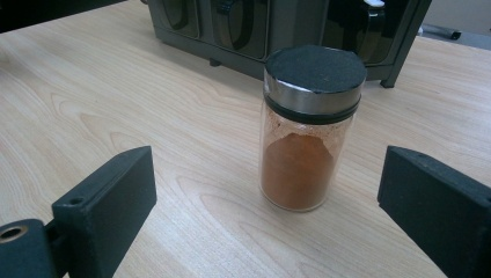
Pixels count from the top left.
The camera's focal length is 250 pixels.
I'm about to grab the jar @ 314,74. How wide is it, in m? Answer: It's about 0.049 m across.
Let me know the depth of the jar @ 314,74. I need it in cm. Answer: Maybe 13.0 cm.
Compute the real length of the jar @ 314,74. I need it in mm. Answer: My estimate is 112 mm.
